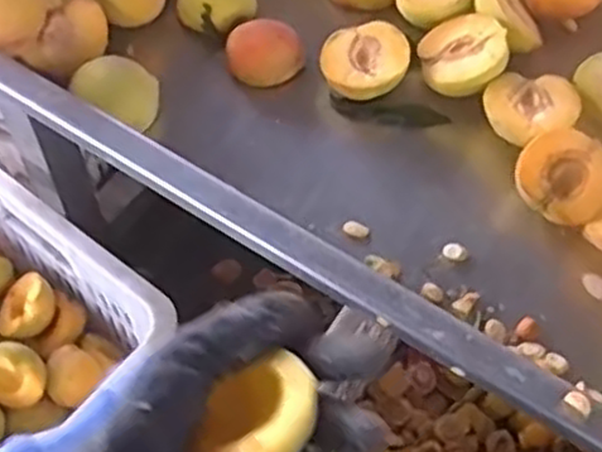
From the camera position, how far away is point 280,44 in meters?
0.573

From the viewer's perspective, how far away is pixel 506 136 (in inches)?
21.27

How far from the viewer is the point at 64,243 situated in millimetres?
660

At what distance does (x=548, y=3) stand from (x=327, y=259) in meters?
0.290

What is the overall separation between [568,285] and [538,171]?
0.074m

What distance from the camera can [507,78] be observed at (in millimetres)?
550

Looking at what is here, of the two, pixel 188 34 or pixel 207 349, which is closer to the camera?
pixel 207 349

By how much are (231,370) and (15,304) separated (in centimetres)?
46.5

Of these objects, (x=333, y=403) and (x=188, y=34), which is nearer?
(x=333, y=403)

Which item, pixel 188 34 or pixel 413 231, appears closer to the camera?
pixel 413 231

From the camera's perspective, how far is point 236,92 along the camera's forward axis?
58.6 cm

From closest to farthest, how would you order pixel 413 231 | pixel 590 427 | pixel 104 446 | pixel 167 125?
pixel 104 446
pixel 590 427
pixel 413 231
pixel 167 125

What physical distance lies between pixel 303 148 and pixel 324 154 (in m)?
0.015

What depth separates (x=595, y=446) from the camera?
0.403 metres

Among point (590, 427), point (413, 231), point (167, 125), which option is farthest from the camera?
point (167, 125)

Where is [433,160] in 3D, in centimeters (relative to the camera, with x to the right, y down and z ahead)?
(9.1, -4.4, 56.3)

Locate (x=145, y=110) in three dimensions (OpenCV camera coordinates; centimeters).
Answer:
(-10.4, -7.7, 54.7)

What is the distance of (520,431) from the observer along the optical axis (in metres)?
0.830

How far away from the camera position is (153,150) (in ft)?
1.618

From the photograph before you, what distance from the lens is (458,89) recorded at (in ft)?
1.833

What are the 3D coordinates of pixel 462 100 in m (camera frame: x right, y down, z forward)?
(0.113, -0.088, 0.574)

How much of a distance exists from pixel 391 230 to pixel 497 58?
0.140m

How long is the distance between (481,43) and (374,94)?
8.1 centimetres
